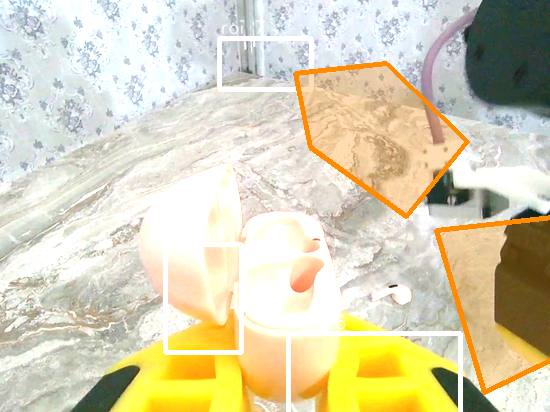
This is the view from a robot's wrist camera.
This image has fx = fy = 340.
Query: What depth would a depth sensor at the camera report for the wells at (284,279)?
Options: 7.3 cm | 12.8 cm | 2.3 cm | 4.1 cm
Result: 7.3 cm
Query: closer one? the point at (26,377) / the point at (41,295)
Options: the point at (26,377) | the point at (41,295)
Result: the point at (26,377)
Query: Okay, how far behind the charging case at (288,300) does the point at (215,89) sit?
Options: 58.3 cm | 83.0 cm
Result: 58.3 cm
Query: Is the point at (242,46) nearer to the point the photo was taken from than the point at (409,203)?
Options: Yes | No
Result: No
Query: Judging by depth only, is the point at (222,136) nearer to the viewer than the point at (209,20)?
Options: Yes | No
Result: Yes
